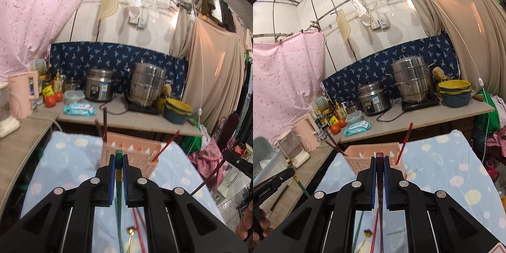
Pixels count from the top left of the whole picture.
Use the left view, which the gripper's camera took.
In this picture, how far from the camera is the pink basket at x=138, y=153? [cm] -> Roughly 32.7 cm
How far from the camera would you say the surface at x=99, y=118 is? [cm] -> Roughly 70.3 cm
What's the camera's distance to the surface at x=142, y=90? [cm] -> Roughly 83.2 cm
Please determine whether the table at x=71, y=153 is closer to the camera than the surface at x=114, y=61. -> Yes
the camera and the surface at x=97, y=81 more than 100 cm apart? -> No
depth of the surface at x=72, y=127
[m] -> Roughly 0.732 m
